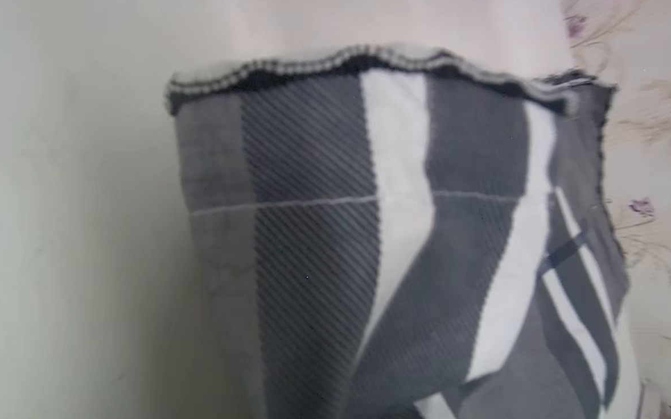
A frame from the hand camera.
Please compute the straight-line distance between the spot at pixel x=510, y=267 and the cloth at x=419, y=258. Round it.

3 cm

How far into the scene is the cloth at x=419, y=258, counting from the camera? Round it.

7 cm

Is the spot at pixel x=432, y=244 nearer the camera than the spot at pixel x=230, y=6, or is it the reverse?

the spot at pixel x=432, y=244

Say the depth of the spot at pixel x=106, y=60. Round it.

8 cm

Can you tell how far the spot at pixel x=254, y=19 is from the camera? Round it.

12 cm

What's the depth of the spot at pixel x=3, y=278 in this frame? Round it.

6 cm

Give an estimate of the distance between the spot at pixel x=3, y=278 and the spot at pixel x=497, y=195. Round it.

9 cm

